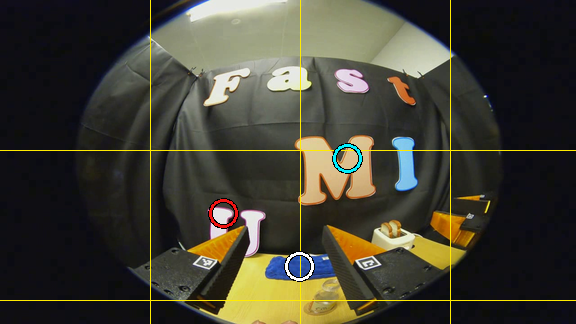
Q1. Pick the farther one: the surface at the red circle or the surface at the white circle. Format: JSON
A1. {"value": "surface at the red circle"}

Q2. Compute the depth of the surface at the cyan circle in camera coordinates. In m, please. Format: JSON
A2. {"value_m": 0.568}

